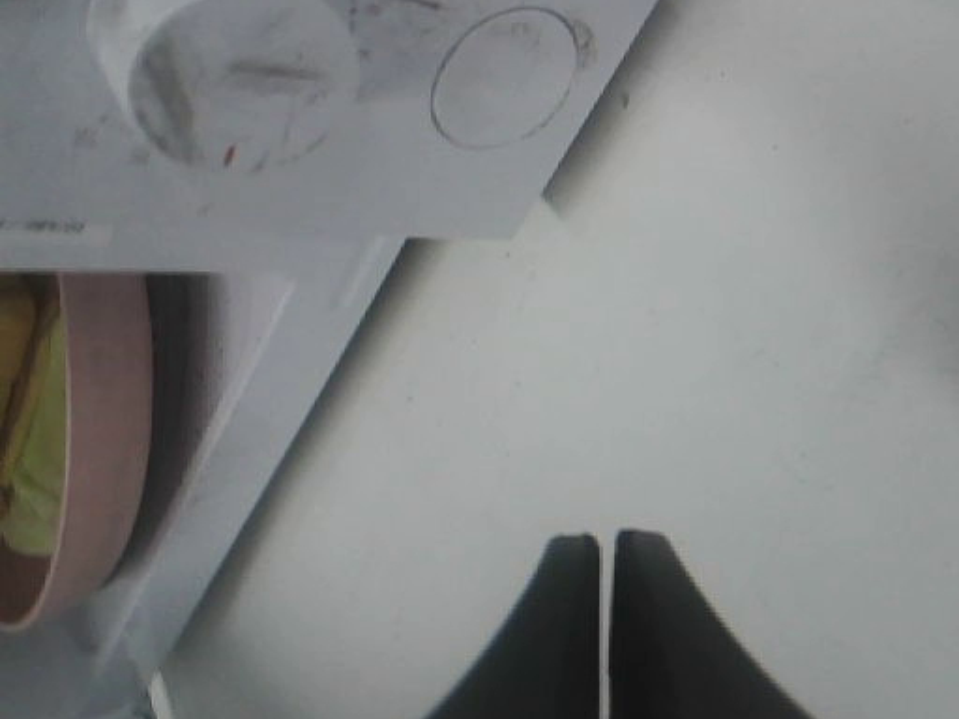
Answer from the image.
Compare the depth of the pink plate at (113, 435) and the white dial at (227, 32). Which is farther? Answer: The pink plate
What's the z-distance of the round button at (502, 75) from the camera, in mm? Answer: About 197mm
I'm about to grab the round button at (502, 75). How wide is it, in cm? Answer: About 3.5cm
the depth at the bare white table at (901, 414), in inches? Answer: About 7.6in
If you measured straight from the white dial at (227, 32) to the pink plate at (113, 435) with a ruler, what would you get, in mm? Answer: About 185mm
